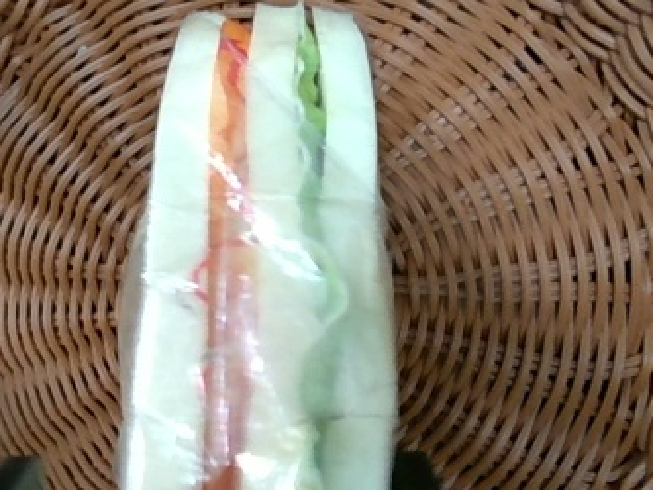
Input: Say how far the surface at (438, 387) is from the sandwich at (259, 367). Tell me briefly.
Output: Roughly 4.0 in in a straight line.
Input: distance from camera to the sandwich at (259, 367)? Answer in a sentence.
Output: It's about 5.4 in away.
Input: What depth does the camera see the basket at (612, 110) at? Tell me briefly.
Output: 8.1 in from the camera.
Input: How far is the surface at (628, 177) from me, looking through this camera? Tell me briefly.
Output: About 8.2 in.
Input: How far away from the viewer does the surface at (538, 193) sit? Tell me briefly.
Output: About 8.3 in from the camera.
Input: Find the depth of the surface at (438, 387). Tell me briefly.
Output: Close to 8.9 in.
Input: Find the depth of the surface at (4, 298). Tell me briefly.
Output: About 9.5 in.
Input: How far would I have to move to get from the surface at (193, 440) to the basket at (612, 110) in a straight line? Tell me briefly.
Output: roughly 5.6 in
